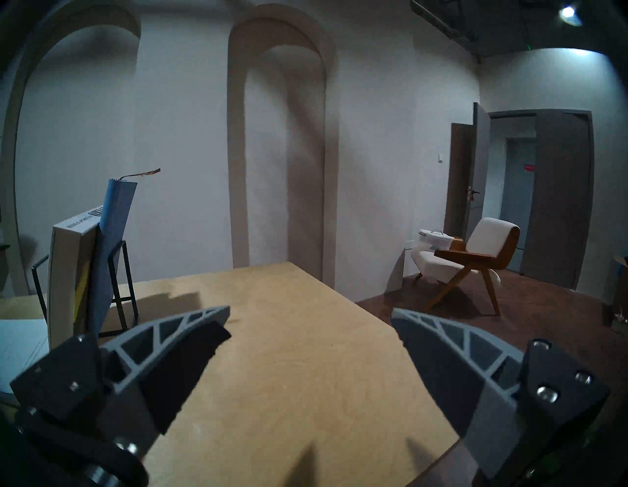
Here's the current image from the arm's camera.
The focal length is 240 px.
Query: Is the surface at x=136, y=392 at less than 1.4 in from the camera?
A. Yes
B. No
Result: B
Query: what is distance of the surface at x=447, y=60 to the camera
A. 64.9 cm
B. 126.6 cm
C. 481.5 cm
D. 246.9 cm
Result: D
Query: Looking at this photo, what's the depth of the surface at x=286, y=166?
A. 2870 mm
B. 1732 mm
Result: B
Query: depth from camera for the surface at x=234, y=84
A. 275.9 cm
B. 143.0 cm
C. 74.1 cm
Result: B
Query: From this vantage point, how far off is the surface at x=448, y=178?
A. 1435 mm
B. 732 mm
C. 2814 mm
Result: C
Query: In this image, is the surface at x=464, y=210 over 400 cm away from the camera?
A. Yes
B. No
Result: B
